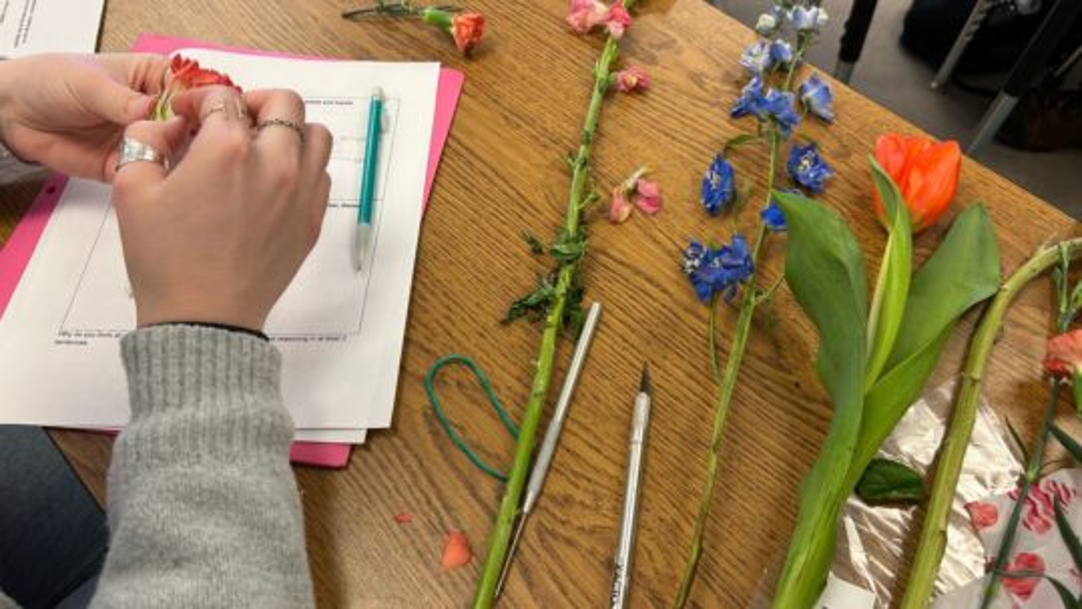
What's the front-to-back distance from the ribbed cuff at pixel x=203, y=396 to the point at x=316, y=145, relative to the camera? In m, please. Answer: 0.084m
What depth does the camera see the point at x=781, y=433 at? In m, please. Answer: 0.539m
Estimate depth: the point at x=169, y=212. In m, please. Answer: 0.493m
